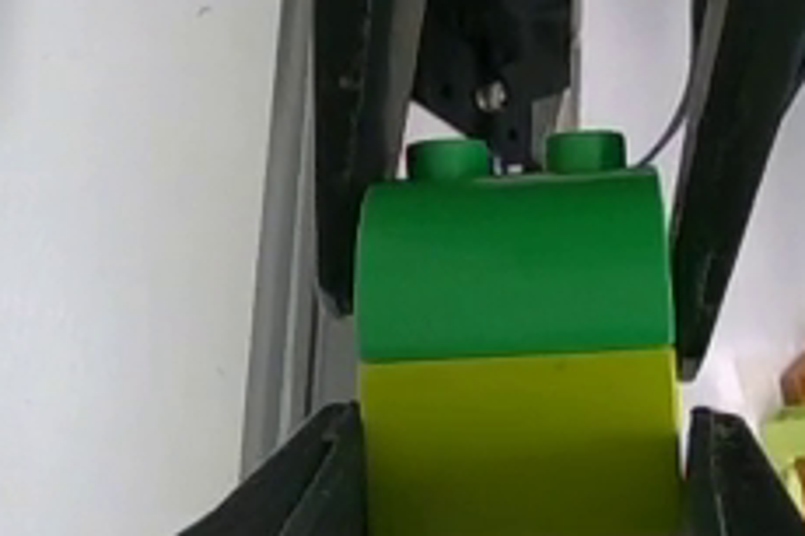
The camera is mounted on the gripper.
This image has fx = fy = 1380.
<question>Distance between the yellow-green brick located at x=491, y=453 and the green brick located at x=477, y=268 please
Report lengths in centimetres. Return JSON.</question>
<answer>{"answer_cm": 2}</answer>
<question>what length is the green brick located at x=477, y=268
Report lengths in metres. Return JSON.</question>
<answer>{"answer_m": 0.03}</answer>
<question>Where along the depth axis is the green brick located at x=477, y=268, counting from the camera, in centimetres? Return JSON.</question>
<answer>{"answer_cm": 14}</answer>
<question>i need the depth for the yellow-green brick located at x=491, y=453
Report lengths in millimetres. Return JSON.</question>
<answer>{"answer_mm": 137}</answer>
